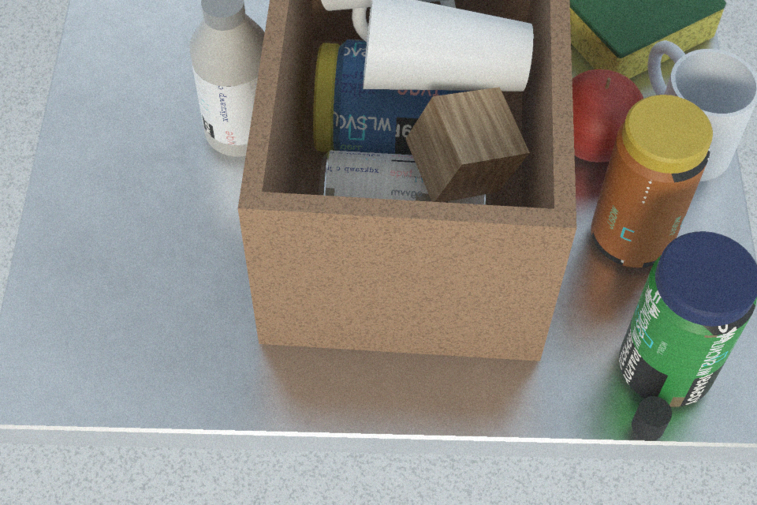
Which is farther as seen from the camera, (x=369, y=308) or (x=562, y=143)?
(x=369, y=308)

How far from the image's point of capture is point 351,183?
839 mm

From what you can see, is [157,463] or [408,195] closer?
[408,195]

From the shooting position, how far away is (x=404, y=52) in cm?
78.8

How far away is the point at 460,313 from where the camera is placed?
2.596ft

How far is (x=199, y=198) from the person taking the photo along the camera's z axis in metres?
0.913

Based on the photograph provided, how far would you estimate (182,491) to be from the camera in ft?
5.027

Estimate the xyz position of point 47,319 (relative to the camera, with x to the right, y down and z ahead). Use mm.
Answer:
(-238, 48, 854)

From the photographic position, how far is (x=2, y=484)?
5.033ft

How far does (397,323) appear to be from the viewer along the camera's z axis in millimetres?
808

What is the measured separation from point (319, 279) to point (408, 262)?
6.3cm

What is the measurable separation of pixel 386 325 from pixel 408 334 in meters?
0.019

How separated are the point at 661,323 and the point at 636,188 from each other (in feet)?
0.345

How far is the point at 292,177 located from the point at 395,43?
0.152 meters

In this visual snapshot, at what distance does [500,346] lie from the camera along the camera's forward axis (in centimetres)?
82.7

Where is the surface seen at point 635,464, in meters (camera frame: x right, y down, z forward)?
(0.337, 0.278, 1.559)

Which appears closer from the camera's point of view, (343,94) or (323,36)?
(343,94)
